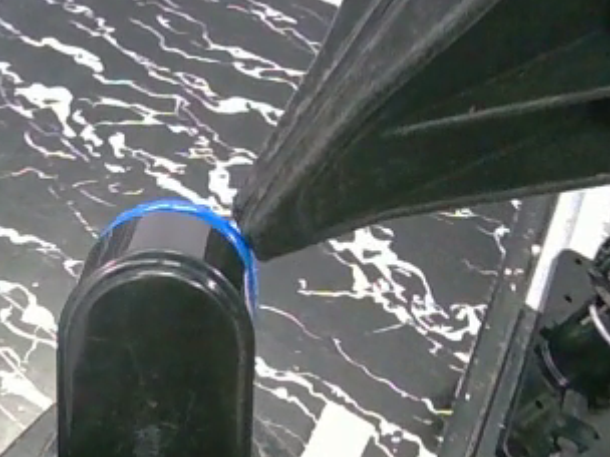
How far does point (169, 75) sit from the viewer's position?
0.62 metres

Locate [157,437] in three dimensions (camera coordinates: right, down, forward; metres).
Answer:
(-0.020, 0.028, 0.104)

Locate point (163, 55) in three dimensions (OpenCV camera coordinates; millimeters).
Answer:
(-113, -137, 636)

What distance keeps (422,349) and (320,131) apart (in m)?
0.40

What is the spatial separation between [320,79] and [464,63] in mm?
26

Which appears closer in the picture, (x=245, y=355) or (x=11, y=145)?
(x=245, y=355)

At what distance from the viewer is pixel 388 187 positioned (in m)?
0.17

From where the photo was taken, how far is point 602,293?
500 millimetres

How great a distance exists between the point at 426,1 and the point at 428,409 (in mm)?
405

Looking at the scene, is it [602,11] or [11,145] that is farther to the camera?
[11,145]

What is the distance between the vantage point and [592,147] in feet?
0.56

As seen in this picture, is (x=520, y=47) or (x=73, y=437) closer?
(x=73, y=437)

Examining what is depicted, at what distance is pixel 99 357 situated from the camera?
100 mm

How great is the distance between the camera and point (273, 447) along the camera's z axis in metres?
0.12

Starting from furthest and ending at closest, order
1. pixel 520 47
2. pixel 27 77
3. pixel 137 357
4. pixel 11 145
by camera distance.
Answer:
pixel 27 77 → pixel 11 145 → pixel 520 47 → pixel 137 357

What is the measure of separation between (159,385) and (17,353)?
36.9 centimetres

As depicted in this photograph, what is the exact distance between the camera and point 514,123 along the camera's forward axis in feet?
0.55

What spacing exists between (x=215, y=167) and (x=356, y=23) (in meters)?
0.42

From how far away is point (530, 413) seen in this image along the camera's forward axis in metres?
0.53

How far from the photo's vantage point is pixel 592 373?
534mm

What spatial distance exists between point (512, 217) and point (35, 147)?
367mm

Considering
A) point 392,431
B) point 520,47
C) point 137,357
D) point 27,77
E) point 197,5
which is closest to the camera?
point 137,357

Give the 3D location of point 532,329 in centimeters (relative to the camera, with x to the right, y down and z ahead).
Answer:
(15.7, 7.3, 58.1)
